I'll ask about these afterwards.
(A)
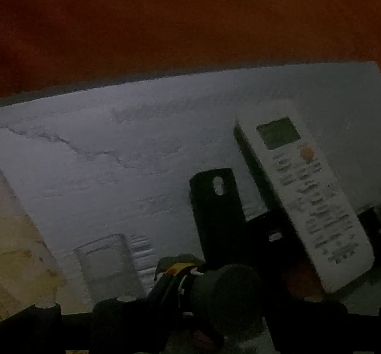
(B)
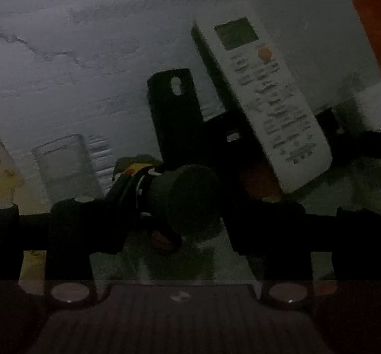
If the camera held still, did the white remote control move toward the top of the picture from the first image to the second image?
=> Yes.
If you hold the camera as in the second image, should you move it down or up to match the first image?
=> Up.
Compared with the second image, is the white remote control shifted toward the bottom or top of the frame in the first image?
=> Bottom.
